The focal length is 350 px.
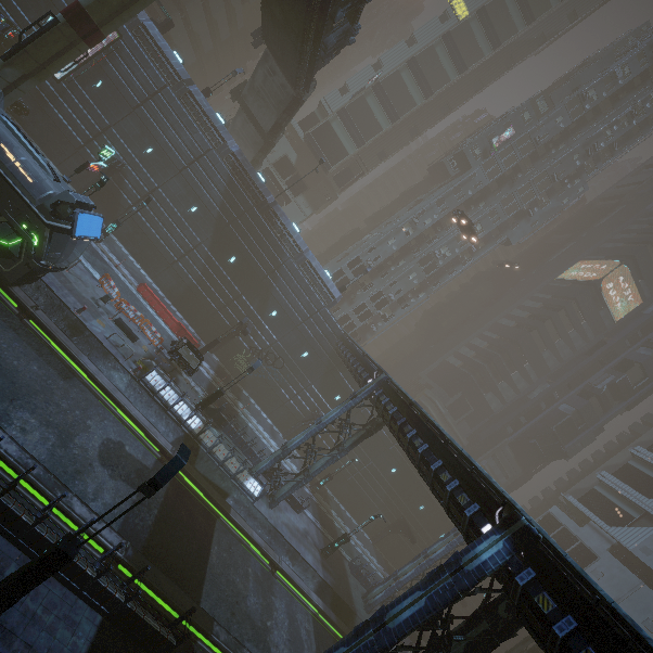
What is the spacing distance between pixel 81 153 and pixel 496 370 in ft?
203

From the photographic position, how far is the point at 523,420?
189 feet

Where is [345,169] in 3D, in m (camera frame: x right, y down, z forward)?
(2.87, -23.89, 52.62)

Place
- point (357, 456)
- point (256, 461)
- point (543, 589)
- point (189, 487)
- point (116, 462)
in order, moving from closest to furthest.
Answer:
point (543, 589) < point (116, 462) < point (189, 487) < point (256, 461) < point (357, 456)

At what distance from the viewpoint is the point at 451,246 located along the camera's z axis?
51.4m

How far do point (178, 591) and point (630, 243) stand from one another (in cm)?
8035

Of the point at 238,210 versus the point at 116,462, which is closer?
the point at 116,462

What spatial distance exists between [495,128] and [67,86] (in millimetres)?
51822

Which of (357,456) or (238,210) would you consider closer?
(238,210)

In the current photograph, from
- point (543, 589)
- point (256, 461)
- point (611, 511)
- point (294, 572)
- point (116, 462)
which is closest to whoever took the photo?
point (543, 589)

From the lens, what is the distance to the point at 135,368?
2011 centimetres

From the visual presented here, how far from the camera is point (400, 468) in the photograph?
136 ft

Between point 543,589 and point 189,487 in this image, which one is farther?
point 189,487

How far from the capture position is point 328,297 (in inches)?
1430

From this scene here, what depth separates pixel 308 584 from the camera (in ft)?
79.0

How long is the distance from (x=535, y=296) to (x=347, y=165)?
42.3 metres

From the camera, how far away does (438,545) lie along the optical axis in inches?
1115

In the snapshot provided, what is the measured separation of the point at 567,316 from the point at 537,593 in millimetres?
60823

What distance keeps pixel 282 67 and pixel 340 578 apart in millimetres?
40824

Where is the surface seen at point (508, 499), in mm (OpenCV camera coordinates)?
(6227, 5931, 12064)

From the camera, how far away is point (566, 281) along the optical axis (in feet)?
208

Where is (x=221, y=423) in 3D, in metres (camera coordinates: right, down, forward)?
(-7.69, 7.12, 25.48)

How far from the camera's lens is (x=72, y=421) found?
1546 cm
